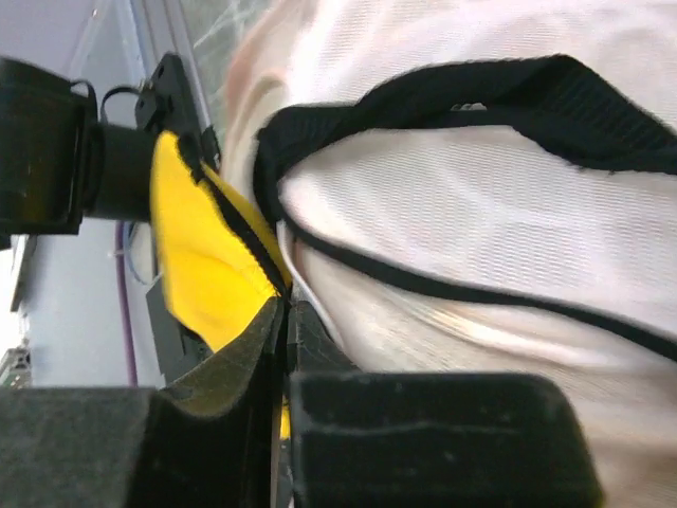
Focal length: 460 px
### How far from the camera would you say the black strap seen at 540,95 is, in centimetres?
~13.7 cm

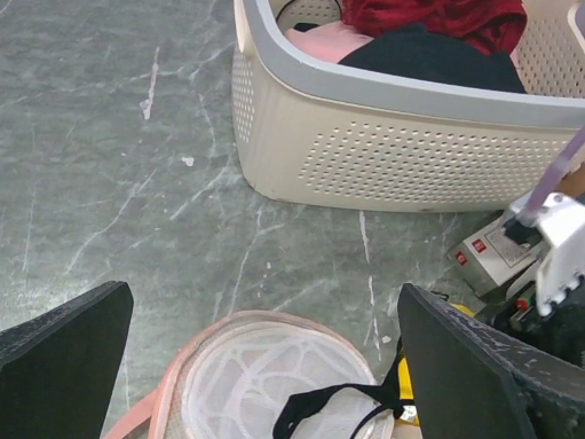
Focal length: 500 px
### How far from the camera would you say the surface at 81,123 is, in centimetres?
~49.2 cm

